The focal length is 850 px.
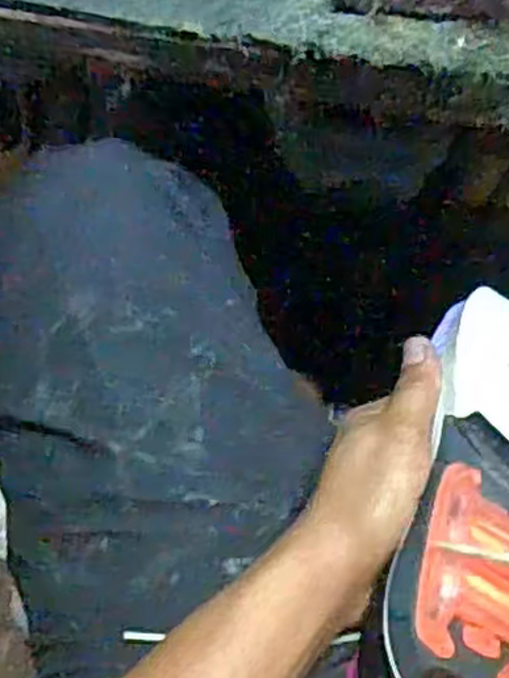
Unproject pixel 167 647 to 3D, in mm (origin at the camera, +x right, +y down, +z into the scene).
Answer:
(-35, 126, 348)

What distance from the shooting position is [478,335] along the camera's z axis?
1.383 feet

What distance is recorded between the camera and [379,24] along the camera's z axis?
395mm

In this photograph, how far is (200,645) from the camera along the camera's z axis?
1.128 feet

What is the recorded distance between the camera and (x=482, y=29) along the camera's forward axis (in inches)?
15.23

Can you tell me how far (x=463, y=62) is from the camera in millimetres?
389

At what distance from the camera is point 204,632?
34.7 centimetres

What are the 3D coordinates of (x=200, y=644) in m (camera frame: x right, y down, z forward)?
(-0.021, 0.124, 0.344)

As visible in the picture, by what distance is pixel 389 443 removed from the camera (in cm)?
37.0

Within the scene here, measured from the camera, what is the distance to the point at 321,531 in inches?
14.28

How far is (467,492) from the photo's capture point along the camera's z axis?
362 millimetres

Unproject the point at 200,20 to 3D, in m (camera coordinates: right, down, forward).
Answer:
(-0.024, -0.146, 0.404)
